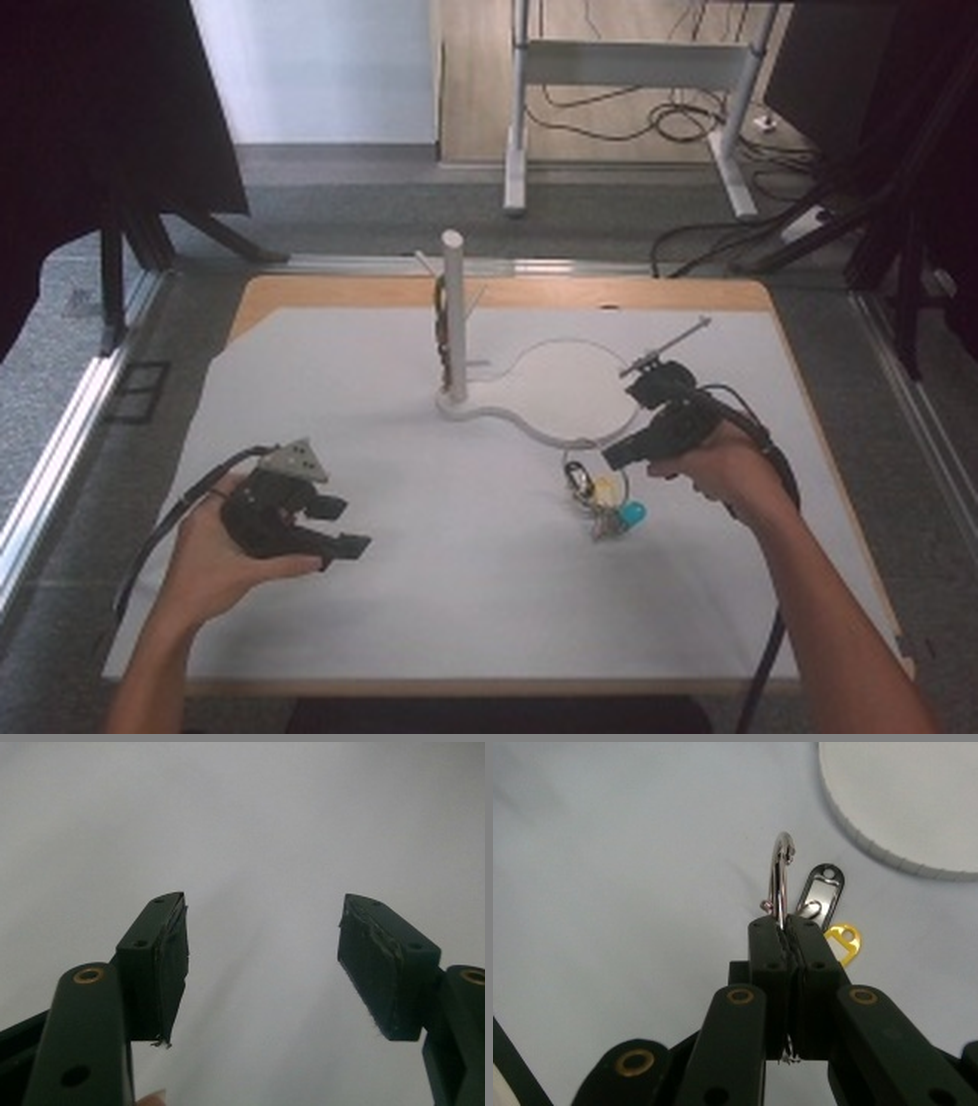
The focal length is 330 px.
range to pixel x=928, y=824 (millimetres) = 178
pixel x=722, y=979 depth (millimetres) = 210
camera range to the black tag at x=821, y=891 (millimetres) = 201
farther object (pixel x=743, y=858 | pixel x=792, y=1020) = pixel x=743, y=858
